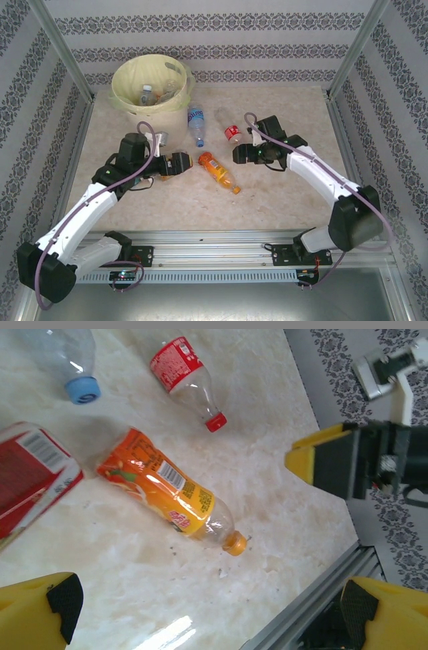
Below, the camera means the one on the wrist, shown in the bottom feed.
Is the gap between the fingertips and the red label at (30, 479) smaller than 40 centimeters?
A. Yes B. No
A. Yes
